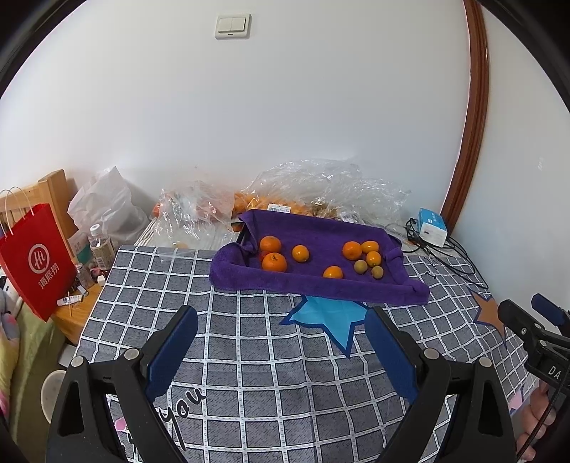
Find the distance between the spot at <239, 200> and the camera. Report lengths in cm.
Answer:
54 centimetres
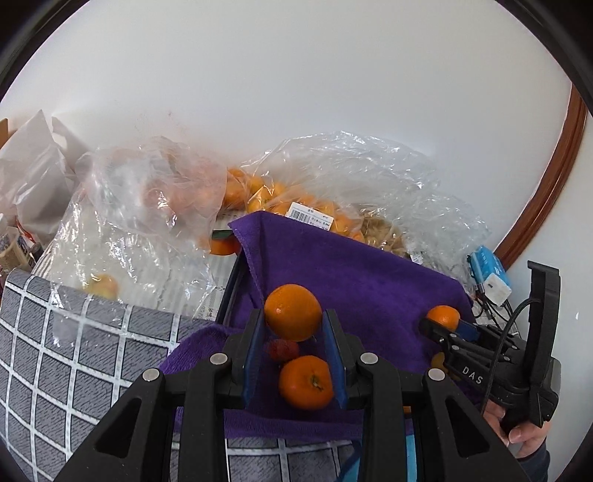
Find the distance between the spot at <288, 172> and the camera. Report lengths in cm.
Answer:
28 centimetres
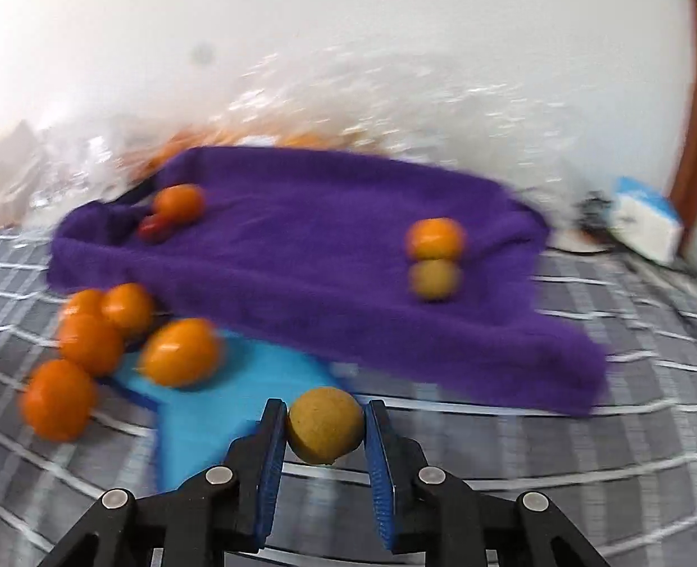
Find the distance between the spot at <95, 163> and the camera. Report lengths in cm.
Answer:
32 centimetres
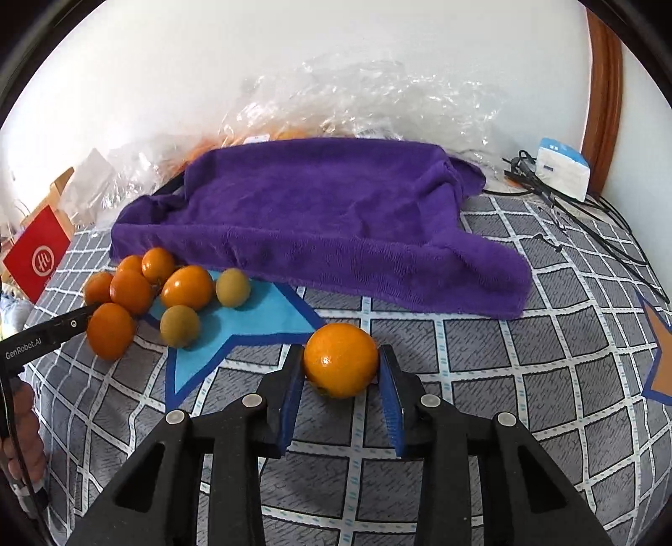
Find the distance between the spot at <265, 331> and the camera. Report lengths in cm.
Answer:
15 centimetres
